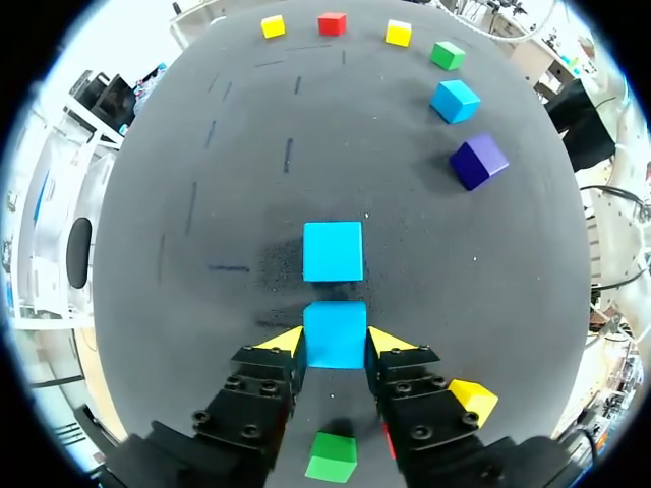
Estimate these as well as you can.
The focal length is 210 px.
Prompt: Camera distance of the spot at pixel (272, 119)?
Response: 15.6 centimeters

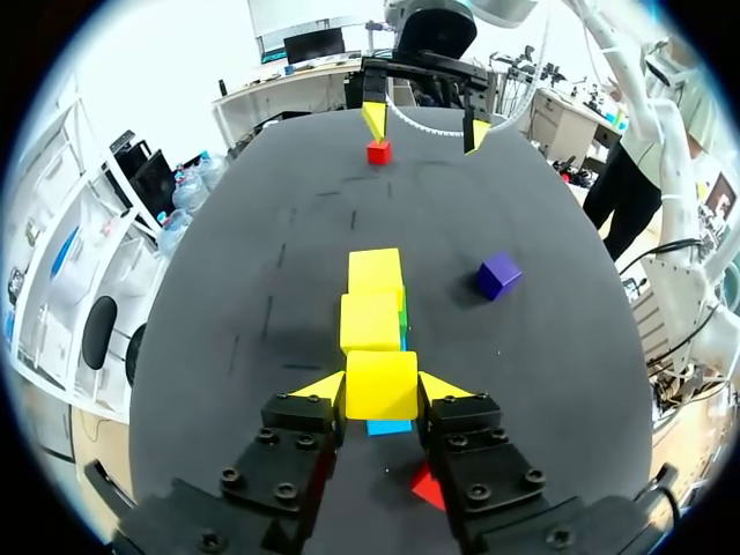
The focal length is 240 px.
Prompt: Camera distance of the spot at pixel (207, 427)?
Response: 16.4 centimeters

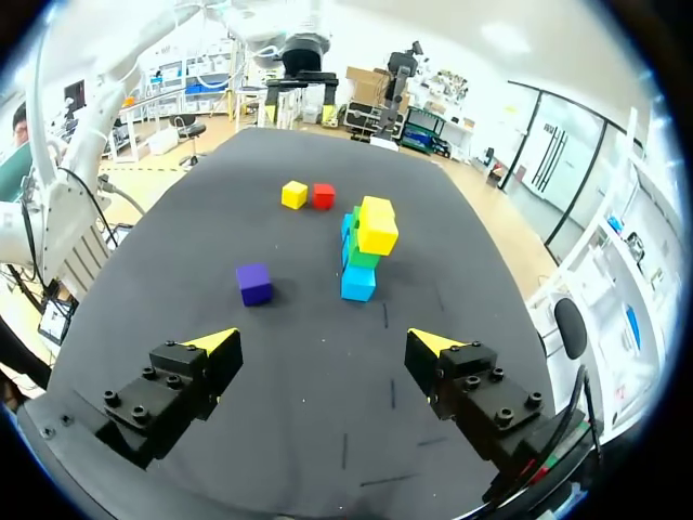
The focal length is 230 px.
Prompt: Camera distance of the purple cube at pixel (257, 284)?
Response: 20.8 centimeters

